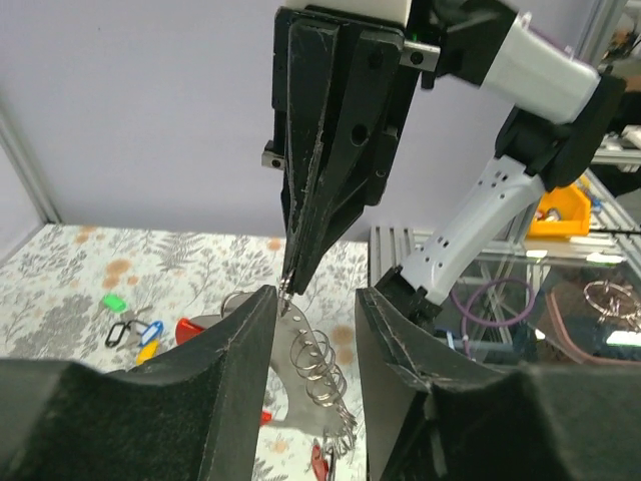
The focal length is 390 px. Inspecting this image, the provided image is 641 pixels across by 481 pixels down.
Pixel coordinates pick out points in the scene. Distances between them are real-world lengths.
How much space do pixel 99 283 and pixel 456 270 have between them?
620mm

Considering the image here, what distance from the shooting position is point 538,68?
34.5cm

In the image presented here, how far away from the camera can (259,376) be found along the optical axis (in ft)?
0.36

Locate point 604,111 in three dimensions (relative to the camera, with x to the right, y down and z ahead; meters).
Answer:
(0.295, -0.140, 0.402)

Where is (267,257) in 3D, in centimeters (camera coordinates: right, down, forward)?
(-10.8, 2.2, 77.0)

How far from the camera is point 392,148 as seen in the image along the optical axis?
0.700ft

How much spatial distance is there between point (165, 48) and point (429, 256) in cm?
55.0

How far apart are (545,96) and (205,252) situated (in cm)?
62.6

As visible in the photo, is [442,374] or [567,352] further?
[567,352]

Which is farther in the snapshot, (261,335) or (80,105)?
(80,105)

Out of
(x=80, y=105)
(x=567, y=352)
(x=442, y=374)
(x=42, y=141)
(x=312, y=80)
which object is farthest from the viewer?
(x=42, y=141)

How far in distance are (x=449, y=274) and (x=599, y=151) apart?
97.3cm

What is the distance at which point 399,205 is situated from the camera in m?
0.81

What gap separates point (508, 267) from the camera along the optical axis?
0.76 metres

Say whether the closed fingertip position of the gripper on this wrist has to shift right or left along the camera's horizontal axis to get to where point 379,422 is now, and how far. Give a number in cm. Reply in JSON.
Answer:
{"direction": "right", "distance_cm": 1.7}

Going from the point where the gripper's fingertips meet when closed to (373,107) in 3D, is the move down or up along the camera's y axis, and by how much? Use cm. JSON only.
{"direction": "up", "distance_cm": 8.2}

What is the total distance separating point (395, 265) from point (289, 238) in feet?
1.95

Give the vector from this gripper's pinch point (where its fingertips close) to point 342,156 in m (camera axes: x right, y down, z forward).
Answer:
(0.013, -0.060, 0.034)

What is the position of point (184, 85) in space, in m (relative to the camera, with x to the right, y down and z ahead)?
(-0.245, -0.285, 0.687)

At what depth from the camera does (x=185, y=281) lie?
28.16 inches

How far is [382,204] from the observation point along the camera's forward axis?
0.81m

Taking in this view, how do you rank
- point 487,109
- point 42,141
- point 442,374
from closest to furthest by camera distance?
1. point 442,374
2. point 487,109
3. point 42,141

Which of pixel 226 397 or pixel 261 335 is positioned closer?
pixel 226 397

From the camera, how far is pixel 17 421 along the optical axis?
0.03 metres

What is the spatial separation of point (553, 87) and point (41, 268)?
0.87 metres

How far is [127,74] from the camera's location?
683 mm

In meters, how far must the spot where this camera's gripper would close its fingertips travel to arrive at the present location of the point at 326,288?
0.56
